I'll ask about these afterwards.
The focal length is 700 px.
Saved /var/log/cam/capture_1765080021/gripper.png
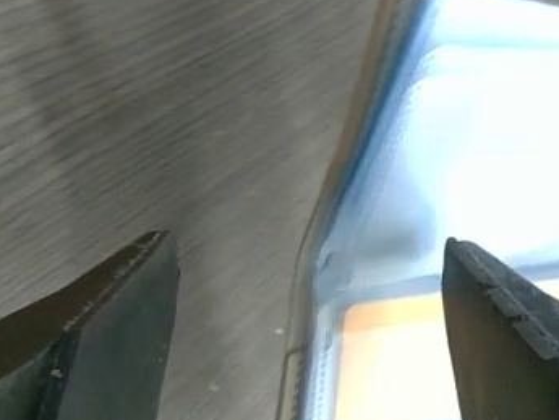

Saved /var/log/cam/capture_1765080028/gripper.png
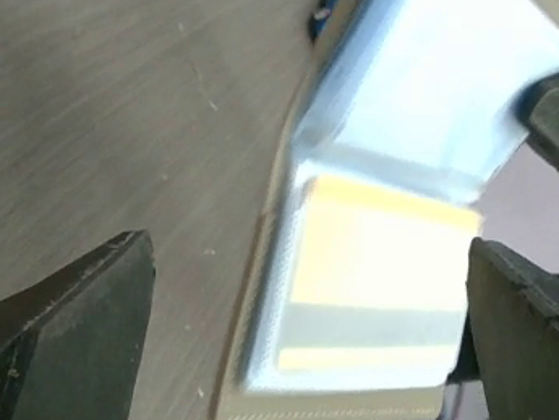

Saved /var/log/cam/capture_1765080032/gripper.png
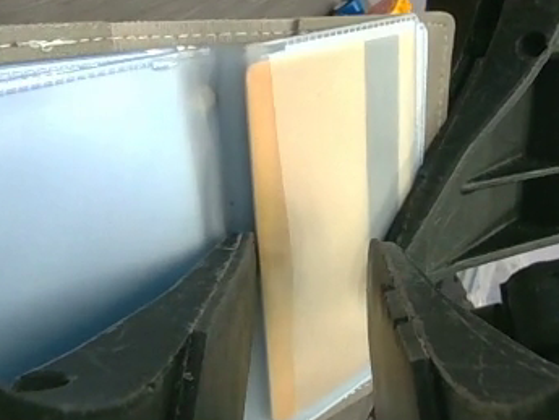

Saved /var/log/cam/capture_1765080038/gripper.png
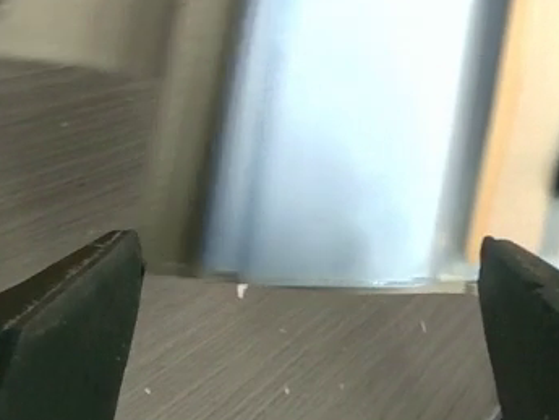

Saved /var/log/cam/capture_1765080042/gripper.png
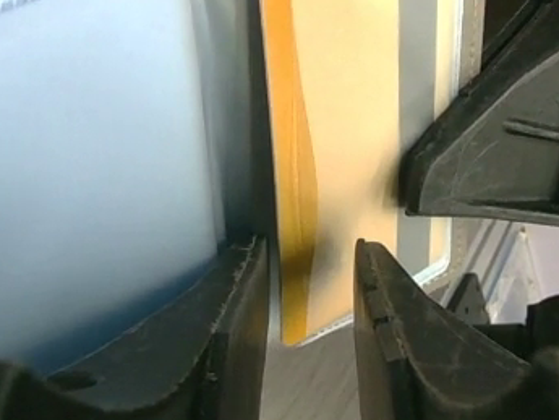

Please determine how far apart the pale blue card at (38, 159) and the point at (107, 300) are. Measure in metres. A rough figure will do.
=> 0.03 m.
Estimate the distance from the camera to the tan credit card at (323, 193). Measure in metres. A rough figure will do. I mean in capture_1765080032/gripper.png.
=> 0.16 m.
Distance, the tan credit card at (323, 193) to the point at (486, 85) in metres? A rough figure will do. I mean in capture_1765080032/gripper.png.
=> 0.07 m.
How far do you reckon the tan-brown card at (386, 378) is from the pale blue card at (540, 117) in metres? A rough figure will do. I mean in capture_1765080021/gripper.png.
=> 0.07 m.
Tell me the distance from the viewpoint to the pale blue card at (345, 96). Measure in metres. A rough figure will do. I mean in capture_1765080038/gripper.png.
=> 0.16 m.
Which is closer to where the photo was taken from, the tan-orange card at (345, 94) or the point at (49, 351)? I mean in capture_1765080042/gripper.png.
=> The point at (49, 351).
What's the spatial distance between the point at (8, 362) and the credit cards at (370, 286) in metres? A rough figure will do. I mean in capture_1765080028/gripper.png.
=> 0.13 m.
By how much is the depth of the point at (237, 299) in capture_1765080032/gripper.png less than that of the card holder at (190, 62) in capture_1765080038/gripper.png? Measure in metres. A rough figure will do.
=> 0.03 m.
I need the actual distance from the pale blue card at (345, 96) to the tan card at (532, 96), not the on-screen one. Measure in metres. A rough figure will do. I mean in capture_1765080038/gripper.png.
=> 0.07 m.
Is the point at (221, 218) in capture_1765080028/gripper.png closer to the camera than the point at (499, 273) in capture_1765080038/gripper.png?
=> No.
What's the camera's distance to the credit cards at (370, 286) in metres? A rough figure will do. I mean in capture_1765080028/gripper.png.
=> 0.21 m.
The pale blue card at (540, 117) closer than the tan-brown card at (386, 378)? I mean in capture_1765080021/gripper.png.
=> Yes.
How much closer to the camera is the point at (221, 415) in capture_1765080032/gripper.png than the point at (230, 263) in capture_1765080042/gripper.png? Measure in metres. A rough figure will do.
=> 0.02 m.
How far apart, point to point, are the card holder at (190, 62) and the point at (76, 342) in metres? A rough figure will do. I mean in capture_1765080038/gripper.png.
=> 0.06 m.
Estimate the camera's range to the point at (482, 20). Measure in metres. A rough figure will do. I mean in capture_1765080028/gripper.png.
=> 0.20 m.
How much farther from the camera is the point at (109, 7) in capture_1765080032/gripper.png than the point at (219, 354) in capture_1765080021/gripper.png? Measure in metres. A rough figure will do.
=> 0.17 m.
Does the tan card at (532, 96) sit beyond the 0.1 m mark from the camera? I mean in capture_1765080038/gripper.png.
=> Yes.
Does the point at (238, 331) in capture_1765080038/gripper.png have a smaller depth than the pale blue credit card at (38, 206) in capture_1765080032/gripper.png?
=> No.
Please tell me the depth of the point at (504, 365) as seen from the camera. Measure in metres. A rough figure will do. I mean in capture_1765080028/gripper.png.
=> 0.12 m.
